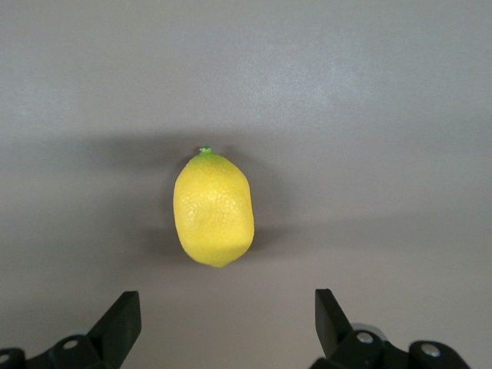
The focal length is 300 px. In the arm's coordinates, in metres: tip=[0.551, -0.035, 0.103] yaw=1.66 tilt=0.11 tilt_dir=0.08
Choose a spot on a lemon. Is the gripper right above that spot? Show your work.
Lemon: pixel (213, 208)
Spot straight below the gripper: (232, 251)
Error right in the image ~ -0.012 m
Error up in the image ~ 0.033 m
Image right, in the arm's axes = (cos(yaw), sin(yaw)) = (cos(1.66), sin(1.66)) = (-0.089, 0.996)
Image up, in the arm's axes = (-sin(yaw), cos(yaw)) = (-0.996, -0.089)
Move = error right * image right + error up * image up = -0.012 * (-0.089, 0.996) + 0.033 * (-0.996, -0.089) = (-0.032, -0.015) m
Target = tip + move = (0.551, -0.035) + (-0.032, -0.015) = (0.519, -0.050) m
Distance to move = sqrt((-0.032)**2 + (-0.015)**2) = 0.035 m
Lined up (within 0.02 m)? 0.035 >= 0.02, so no
